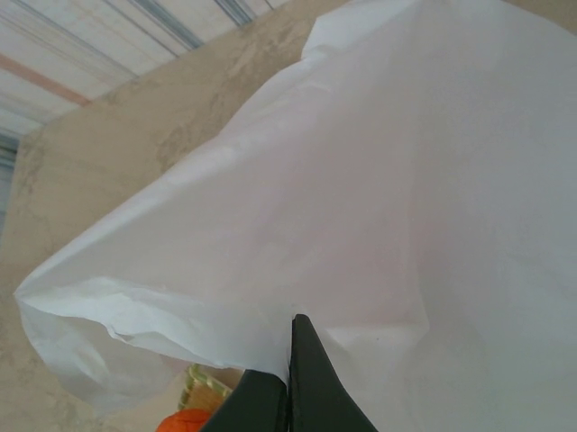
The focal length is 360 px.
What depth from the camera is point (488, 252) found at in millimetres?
243

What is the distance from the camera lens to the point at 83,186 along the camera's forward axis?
56.6 centimetres

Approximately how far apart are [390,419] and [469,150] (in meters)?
0.206

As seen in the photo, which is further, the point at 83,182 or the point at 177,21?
the point at 83,182

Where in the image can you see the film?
[406,180]

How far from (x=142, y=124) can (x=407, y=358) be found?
0.458 meters

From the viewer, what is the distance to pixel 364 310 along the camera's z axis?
0.270 meters

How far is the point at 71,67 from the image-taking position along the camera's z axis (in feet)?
1.728

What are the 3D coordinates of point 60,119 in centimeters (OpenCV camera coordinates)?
(-42.1, -17.7, 65.7)

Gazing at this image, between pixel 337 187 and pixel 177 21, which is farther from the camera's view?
pixel 177 21

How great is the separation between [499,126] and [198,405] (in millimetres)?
357

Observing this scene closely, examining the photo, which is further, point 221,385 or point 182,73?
point 182,73

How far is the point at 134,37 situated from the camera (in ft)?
1.538

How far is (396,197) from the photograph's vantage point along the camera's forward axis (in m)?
0.282

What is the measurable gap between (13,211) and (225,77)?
1.760 feet

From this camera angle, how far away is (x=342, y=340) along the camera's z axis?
0.264 m

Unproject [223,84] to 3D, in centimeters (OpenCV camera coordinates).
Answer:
(-7.9, -16.2, 44.2)

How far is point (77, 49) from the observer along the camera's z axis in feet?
1.612
